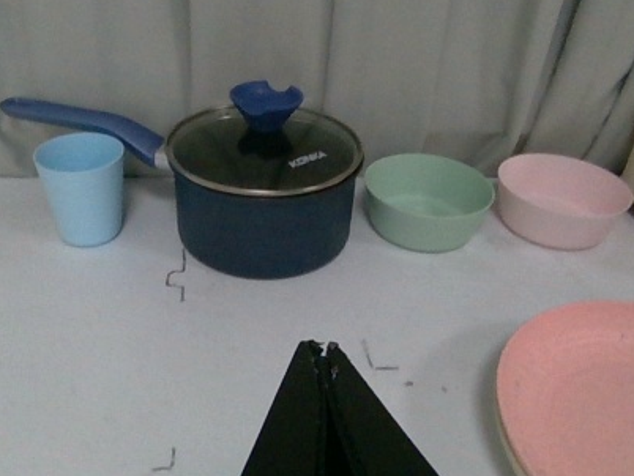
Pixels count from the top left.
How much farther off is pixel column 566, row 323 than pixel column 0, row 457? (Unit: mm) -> Pixel column 566, row 323 sits 95 millimeters further back.
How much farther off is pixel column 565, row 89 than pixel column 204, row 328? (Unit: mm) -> Pixel column 565, row 89 sits 157 millimeters further back.
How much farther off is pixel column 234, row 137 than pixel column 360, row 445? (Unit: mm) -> Pixel column 234, row 137 sits 465 millimeters further back.
